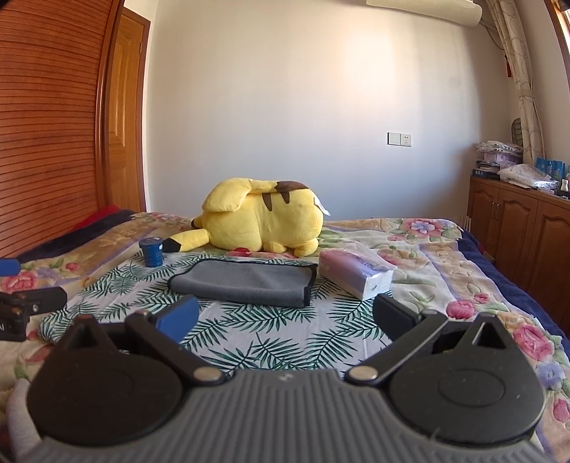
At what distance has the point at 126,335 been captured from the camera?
7.5cm

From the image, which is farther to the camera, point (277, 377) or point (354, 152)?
point (354, 152)

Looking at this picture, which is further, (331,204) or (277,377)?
(331,204)

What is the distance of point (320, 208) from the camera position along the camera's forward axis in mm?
754

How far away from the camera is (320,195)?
66.34 inches

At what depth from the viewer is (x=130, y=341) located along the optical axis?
75 mm

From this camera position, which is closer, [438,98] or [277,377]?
[277,377]

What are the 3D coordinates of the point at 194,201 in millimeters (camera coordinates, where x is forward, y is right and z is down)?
(1833, -651, -219)

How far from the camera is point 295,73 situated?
4.870 ft

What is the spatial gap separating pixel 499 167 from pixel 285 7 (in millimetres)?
1736

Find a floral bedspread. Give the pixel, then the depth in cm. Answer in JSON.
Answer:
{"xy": [464, 278], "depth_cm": 56.8}

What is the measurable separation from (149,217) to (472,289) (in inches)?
44.51

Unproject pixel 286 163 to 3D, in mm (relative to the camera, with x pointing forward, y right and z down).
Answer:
(1661, 6, -434)

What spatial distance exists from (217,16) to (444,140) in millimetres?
1812

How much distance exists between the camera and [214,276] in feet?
1.780

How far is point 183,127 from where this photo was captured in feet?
5.530

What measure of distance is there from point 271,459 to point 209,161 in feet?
6.070

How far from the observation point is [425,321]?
0.077m
